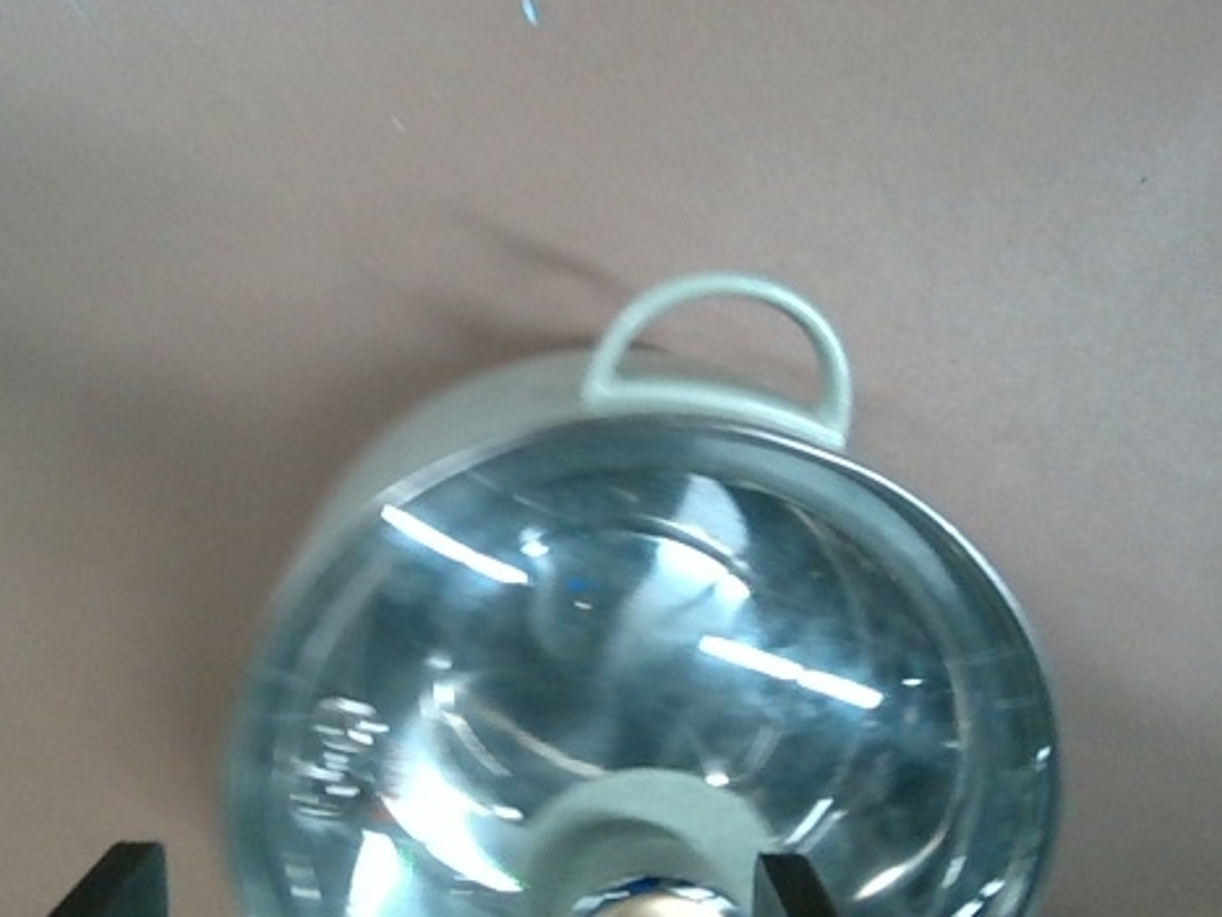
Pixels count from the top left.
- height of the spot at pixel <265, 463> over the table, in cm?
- 0.0 cm
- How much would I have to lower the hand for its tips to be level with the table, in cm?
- 24.7 cm
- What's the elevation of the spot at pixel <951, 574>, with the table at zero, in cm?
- 13.0 cm
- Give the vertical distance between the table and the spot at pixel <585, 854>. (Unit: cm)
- 18.0 cm
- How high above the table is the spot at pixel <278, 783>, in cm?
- 12.7 cm
